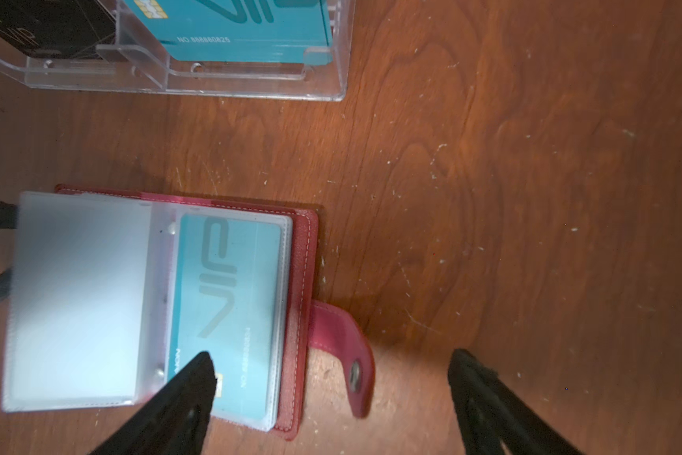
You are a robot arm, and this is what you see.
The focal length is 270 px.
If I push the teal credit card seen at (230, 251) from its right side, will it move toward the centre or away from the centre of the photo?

away from the centre

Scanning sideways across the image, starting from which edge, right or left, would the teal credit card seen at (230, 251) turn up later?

right

